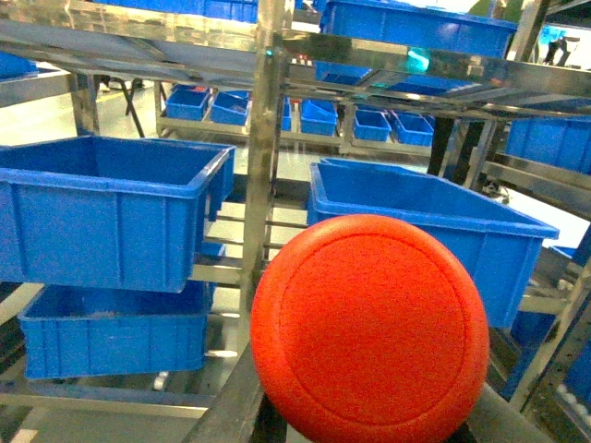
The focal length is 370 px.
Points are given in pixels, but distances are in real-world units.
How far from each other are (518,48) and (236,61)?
941 millimetres

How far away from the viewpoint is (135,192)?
19.77 inches

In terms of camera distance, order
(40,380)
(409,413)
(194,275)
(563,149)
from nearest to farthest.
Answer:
1. (409,413)
2. (194,275)
3. (40,380)
4. (563,149)

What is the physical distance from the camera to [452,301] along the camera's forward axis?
0.06 meters

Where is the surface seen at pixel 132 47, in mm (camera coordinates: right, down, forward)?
(-287, -309, 619)

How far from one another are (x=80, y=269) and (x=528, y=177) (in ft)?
3.72

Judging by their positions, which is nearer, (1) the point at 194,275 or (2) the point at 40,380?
(1) the point at 194,275

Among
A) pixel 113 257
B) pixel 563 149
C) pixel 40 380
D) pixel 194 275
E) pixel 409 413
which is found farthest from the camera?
pixel 563 149

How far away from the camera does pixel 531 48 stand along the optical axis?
1.04m

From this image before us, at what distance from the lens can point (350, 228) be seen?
65 mm

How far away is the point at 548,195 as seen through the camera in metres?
1.00

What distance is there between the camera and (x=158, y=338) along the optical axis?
3.085 feet

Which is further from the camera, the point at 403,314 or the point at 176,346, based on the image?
the point at 176,346

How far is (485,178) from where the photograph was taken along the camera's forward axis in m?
1.31

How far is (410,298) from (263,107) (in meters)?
0.56

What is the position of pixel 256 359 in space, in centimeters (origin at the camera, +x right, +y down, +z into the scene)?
(-0.9, 2.3, 6.6)

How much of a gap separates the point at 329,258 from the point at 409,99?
92.0 cm

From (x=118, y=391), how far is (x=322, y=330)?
1.04 metres

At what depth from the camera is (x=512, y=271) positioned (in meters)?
0.58

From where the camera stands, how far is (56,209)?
20.04 inches

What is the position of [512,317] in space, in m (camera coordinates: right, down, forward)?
(0.340, 0.141, 0.607)

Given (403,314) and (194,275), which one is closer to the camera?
(403,314)

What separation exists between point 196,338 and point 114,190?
579 millimetres
